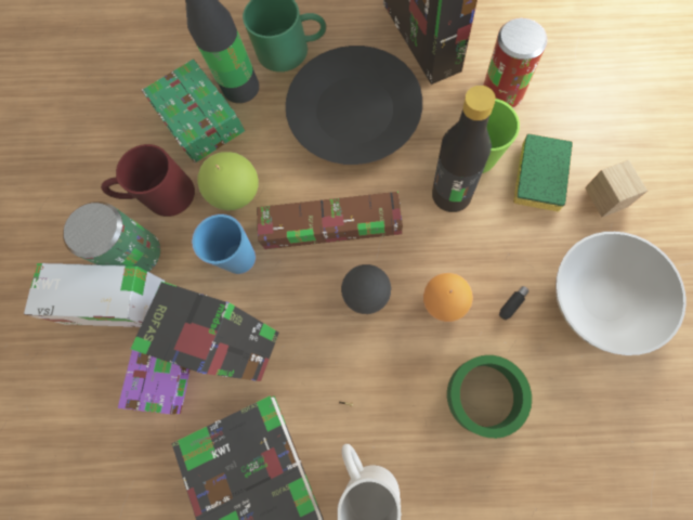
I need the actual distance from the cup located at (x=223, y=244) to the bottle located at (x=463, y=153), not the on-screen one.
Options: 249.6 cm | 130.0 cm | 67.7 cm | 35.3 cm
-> 35.3 cm
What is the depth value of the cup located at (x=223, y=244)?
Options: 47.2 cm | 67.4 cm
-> 67.4 cm
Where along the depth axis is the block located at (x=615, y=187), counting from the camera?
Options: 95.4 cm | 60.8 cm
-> 60.8 cm
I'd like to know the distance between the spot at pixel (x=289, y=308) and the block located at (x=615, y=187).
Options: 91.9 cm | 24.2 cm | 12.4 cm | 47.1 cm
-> 47.1 cm
